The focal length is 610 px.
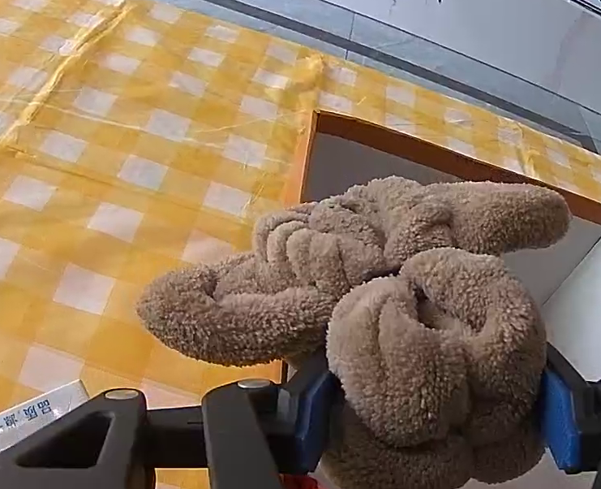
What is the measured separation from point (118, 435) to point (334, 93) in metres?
0.495

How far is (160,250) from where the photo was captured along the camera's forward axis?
1.194 feet

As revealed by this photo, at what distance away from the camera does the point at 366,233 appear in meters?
0.153

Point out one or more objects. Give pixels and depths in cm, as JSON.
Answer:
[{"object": "knotted brown plush toy", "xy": [407, 313], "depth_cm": 12.4}]

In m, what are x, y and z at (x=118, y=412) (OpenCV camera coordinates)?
(-0.031, 0.027, 0.094)

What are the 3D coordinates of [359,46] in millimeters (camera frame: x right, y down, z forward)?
(143, -517, 1533)

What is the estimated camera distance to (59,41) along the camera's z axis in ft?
1.569

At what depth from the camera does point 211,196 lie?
0.408 meters

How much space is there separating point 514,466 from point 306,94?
447 mm

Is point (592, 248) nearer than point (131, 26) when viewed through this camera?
Yes

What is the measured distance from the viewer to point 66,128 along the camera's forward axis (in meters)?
0.409

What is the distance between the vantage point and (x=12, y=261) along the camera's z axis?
32.3cm

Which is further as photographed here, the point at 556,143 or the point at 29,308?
the point at 556,143

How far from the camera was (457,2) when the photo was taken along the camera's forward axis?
1.596 metres

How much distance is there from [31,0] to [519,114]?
4.499ft

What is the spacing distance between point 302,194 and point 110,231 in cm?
15.4

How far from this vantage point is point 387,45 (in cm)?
158.7

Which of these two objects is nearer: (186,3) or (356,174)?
(356,174)
